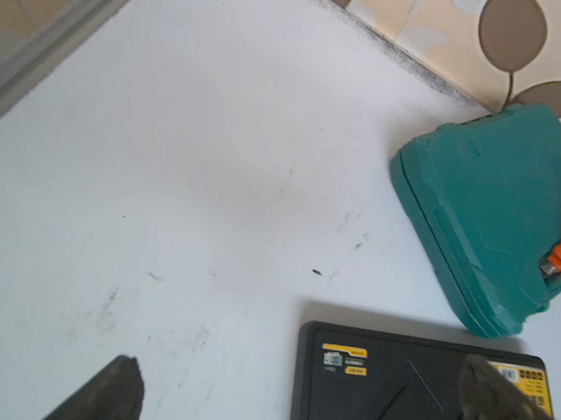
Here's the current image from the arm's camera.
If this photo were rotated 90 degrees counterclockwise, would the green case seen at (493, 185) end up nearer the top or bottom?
top
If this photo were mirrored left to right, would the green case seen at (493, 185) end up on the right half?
no
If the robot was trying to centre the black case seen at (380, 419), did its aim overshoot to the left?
yes
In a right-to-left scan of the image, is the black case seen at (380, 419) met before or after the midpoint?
before
